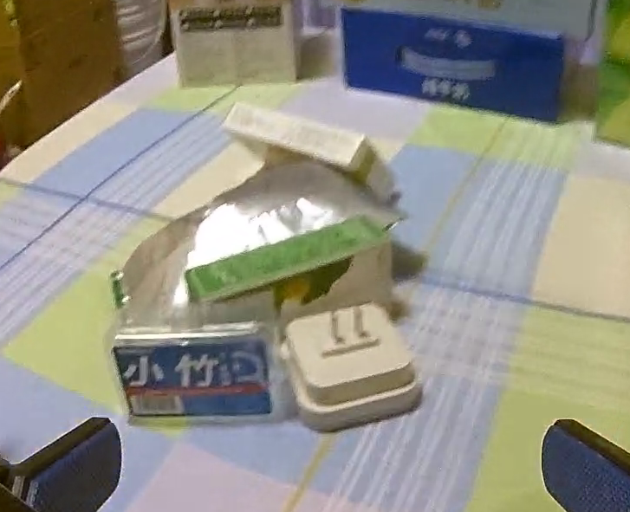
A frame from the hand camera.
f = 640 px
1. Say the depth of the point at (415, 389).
~33cm.
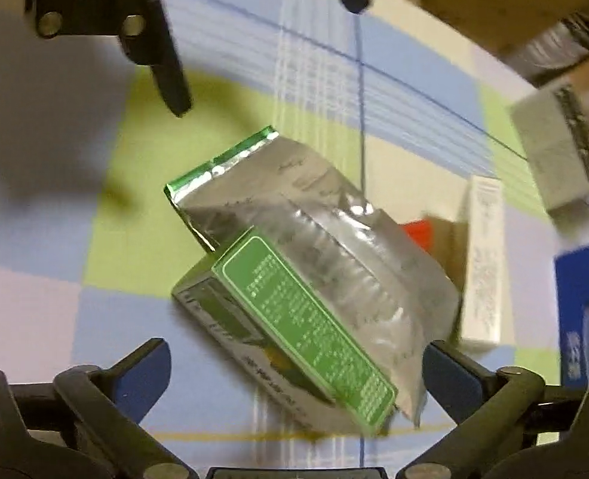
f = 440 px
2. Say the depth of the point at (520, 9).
~101cm.
